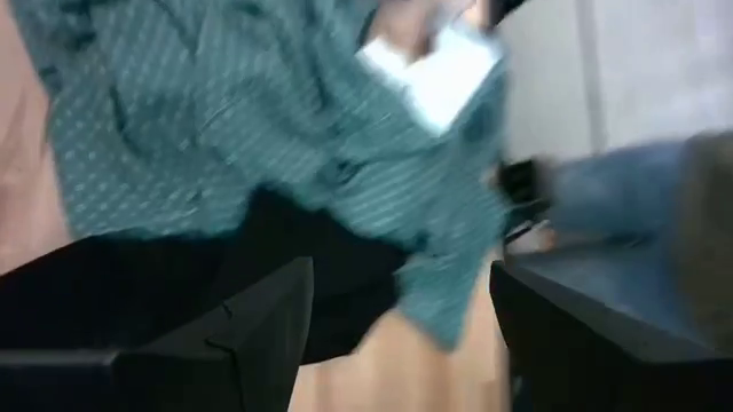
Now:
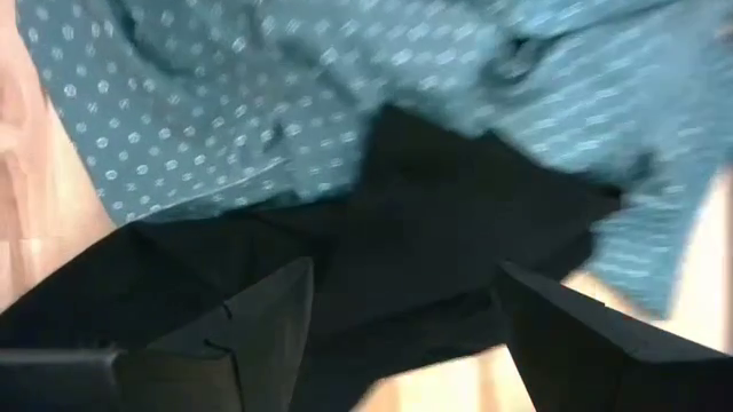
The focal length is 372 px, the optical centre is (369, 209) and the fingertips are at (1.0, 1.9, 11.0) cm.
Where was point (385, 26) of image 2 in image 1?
[265, 147]
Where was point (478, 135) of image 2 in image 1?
[315, 210]
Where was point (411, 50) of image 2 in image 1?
[277, 160]
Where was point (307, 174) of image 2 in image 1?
[211, 220]
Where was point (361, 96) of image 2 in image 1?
[247, 180]
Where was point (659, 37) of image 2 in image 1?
[415, 169]
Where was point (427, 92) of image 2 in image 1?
[283, 183]
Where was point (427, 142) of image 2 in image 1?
[283, 210]
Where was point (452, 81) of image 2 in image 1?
[298, 180]
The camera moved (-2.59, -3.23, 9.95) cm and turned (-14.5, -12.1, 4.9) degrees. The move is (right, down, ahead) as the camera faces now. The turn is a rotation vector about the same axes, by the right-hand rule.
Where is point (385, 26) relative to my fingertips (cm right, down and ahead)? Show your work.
Same point in image 1: (265, 147)
Lens distortion: small
With the camera's turn undone = (265, 147) rotated by (14.5, 12.1, -4.9) degrees = (333, 54)
Parallax in x = 333 − 385 = -52 px
Pixels from centre = 333 − 369 = -36 px
Depth = (focal length × move right − pixels from centre × move ahead) / parallax = (372 × (-2.59) − (-36) × 9.95) / (-52) = (-963.48 − (-358.2)) / (-52) = -605.28 / (-52) = 11.6 cm
Right of the camera = (x − centre x) × depth / focal length = (385 − 369) × 11.6 / 372 = 0.5 cm
Down from the camera = (y − centre y) × depth / focal length = (26 − 209) × 11.6 / 372 = -5.7 cm
Offset = (right, down, depth) − fingertips = (0.5, -5.7, 11.6) − (1.0, 1.9, 11.0) = (-0.5, -7.6, 0.6) cm
Between the fingers? no
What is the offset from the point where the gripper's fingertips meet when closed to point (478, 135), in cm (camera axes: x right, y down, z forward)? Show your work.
Same point in image 1: (315, 210)
Lens distortion: small
With the camera's turn undone = (315, 210) rotated by (14.5, 12.1, -4.9) degrees = (390, 115)
Parallax in x = 390 − 478 = -88 px
Pixels from centre = 390 − 369 = 21 px
Depth = (focal length × move right − pixels from centre × move ahead) / parallax = (372 × (-2.59) − 21 × 9.95) / (-88) = (-963.48 − 208.95) / (-88) = -1172.43 / (-88) = 13.3 cm
Right of the camera = (x − centre x) × depth / focal length = (478 − 369) × 13.3 / 372 = 3.9 cm
Down from the camera = (y − centre y) × depth / focal length = (135 − 209) × 13.3 / 372 = -2.6 cm
Offset = (right, down, depth) − fingertips = (3.9, -2.6, 13.3) − (1.0, 1.9, 11.0) = (2.9, -4.5, 2.3) cm
Between the fingers? no
